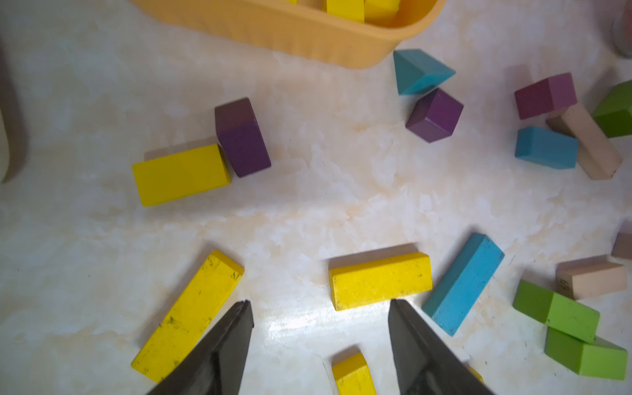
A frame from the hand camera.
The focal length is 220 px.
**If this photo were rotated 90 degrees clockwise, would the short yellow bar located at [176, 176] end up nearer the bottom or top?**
top

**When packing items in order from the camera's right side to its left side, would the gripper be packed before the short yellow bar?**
yes

